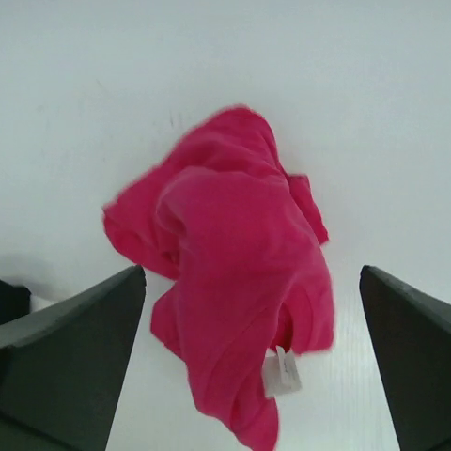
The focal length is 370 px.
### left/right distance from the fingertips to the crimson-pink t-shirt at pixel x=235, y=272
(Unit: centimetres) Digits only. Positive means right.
-1.1

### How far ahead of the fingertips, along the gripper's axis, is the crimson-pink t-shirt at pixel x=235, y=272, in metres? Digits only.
0.046

